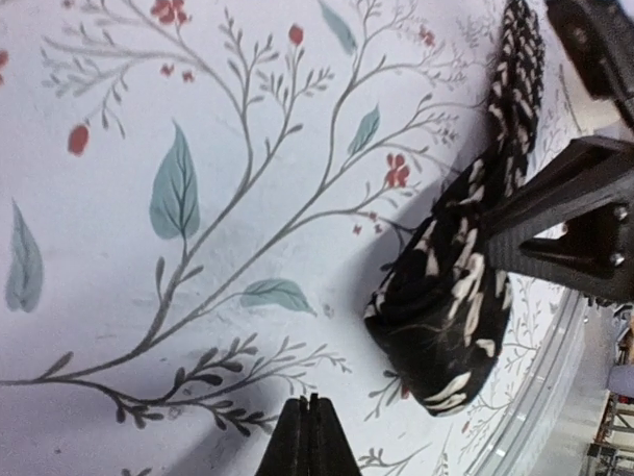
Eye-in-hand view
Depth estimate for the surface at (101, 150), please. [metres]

0.078 metres

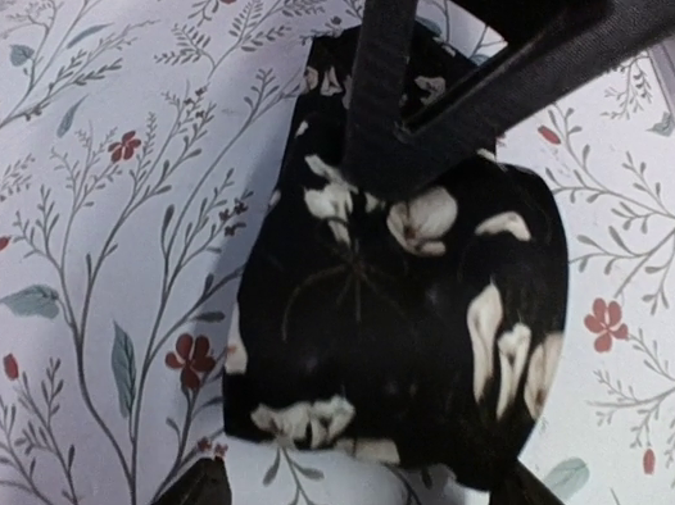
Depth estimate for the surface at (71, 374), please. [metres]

0.115 metres

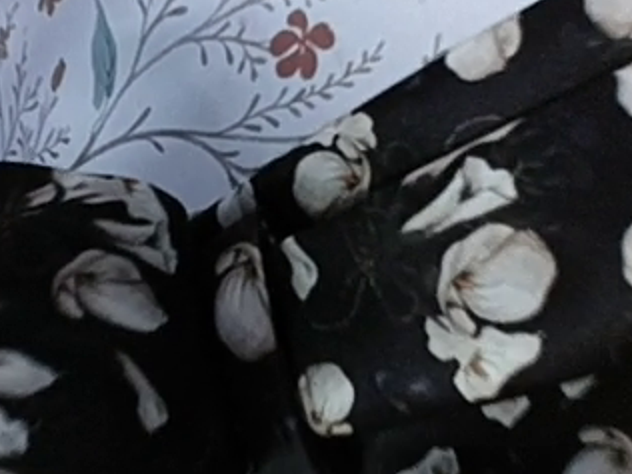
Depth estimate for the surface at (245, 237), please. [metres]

0.117 metres

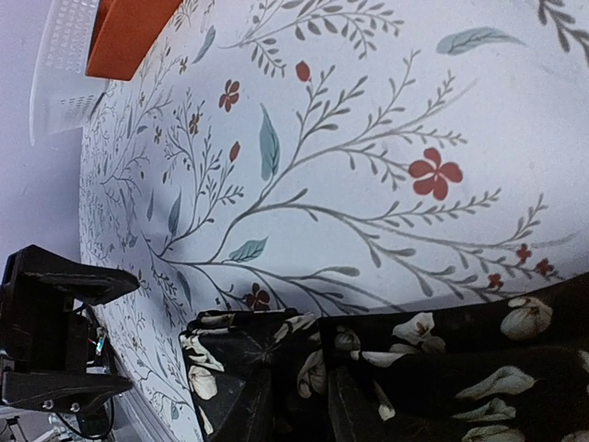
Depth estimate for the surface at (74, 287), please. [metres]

0.165 metres

